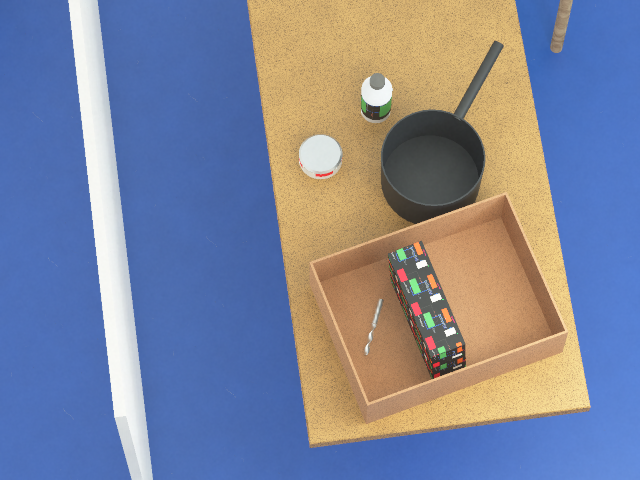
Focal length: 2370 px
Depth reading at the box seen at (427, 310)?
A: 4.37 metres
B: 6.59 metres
A
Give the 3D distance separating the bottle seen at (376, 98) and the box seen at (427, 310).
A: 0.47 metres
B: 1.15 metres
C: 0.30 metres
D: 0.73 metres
A
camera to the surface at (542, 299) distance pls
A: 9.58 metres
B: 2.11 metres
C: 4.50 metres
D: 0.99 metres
C
